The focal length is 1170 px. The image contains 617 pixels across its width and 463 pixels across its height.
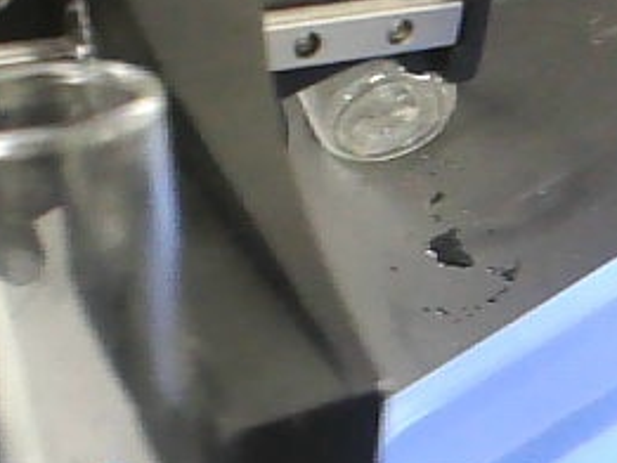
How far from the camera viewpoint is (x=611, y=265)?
414mm

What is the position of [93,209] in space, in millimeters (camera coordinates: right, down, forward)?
(-15, -2, 83)

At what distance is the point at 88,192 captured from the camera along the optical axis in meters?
0.08

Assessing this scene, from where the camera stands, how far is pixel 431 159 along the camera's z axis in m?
0.52

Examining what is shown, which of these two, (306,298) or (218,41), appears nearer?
(306,298)

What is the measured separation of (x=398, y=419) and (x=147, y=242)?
1.004 feet

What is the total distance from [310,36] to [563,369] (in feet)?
0.81

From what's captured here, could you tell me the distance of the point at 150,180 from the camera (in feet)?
0.28

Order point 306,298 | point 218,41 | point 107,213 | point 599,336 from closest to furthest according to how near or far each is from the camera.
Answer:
1. point 107,213
2. point 306,298
3. point 218,41
4. point 599,336

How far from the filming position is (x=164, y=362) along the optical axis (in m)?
0.09

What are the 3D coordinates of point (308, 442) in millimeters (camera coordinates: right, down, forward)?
(0, 18, 100)

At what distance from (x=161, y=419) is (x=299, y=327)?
0.02 metres

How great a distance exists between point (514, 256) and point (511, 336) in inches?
2.70

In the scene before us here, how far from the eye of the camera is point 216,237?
0.11 metres

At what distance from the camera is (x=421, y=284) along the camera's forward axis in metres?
0.47

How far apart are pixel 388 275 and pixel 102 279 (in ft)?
1.30

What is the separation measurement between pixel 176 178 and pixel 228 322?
0.02 meters

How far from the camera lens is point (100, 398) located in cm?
9.1

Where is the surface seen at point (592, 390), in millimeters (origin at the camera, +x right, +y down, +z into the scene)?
(98, 56, 414)

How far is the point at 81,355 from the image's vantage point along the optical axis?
88mm

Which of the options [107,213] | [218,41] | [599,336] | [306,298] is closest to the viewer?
[107,213]

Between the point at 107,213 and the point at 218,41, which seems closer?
the point at 107,213
